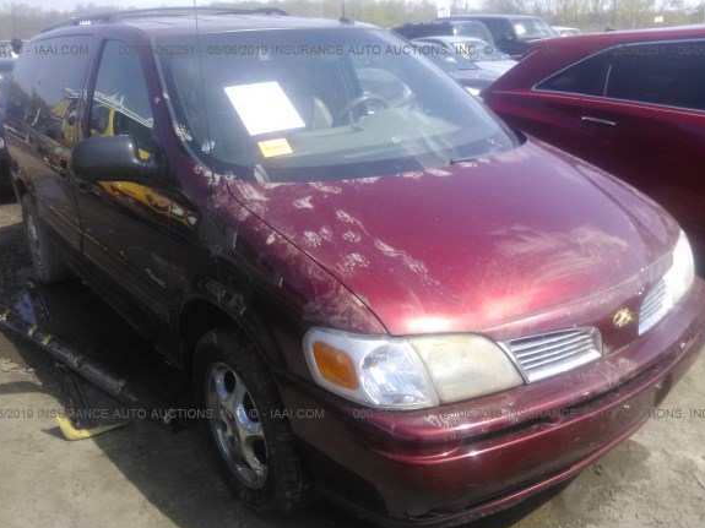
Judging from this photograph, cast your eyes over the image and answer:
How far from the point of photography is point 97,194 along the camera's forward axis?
338cm

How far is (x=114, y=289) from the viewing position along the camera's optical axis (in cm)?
352

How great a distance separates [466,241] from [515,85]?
125 inches

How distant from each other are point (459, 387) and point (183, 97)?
66.3 inches

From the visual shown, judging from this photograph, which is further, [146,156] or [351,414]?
[146,156]

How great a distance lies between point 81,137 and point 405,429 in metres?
2.47

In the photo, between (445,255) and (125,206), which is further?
(125,206)

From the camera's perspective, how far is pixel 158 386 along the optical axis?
356cm

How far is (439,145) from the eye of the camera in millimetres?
3062

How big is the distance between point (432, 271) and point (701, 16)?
26.3 meters

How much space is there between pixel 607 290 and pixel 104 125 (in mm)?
2419

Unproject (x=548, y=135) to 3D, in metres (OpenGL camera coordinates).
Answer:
(1.34, 0.88, -4.77)

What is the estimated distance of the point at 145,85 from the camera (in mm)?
3002

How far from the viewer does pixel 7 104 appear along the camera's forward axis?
502 cm

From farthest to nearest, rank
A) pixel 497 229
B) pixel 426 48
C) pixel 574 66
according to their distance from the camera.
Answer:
pixel 426 48, pixel 574 66, pixel 497 229

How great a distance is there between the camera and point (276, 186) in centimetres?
258

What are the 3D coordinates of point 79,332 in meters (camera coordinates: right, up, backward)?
(-1.66, -0.42, -4.21)

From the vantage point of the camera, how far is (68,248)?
4.15 metres

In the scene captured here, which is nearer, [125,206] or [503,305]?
[503,305]

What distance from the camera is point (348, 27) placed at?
364cm

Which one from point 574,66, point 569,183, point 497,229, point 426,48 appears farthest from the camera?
point 426,48

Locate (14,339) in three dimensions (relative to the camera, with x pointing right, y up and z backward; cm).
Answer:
(-205, -46, -419)

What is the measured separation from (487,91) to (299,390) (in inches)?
152
